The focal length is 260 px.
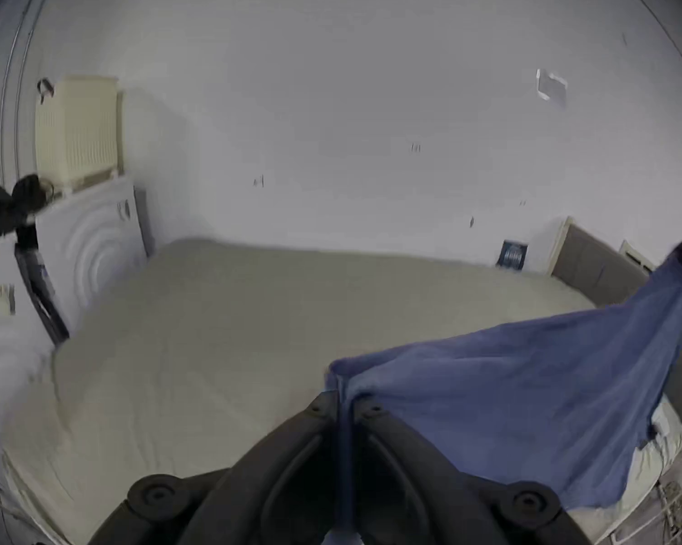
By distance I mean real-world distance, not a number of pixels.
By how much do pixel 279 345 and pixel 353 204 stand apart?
2.333ft

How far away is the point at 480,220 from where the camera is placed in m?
1.096

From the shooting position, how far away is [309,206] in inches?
42.57

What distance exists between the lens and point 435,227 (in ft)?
3.675

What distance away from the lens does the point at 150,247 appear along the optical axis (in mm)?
1152

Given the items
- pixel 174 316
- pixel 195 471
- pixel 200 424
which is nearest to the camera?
pixel 195 471

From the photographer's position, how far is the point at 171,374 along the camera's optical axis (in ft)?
1.487

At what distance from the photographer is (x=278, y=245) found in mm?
1155

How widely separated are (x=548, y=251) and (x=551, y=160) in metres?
0.514

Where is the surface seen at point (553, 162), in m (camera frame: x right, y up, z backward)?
(1.060, 0.578, -0.931)

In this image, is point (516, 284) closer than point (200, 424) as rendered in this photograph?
No

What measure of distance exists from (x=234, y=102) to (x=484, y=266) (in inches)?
53.17

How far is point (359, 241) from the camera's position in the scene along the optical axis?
115.1cm

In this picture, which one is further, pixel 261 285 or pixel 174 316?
pixel 261 285

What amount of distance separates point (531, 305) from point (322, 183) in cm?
98.6

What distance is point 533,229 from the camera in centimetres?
110.3

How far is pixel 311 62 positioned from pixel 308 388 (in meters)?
1.112

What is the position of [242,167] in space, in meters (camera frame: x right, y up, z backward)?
(-0.418, 0.452, -0.997)

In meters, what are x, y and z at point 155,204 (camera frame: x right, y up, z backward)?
(-0.927, 0.354, -1.048)

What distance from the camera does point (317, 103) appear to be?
883 mm

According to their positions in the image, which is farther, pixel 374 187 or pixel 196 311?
pixel 374 187

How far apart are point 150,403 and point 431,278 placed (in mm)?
965

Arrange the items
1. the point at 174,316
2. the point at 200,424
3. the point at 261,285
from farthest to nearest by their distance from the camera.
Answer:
1. the point at 261,285
2. the point at 174,316
3. the point at 200,424
